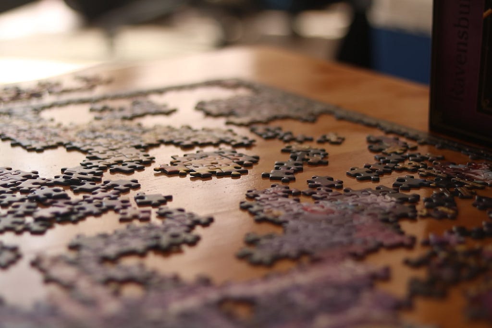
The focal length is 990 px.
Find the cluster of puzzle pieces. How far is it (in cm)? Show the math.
Location: (325, 223)
Endpoints: (246, 237), (415, 215)
Size in pixels = √((415 − 246)² + (237 − 215)²) = 170 px
True size ≈ 9.8 cm
Depth = focal length × true size / size in pixels = 990 × 9.8 / 170 = 57.1 cm
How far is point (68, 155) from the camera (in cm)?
69.8
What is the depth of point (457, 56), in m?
0.712
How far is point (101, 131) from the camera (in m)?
0.751
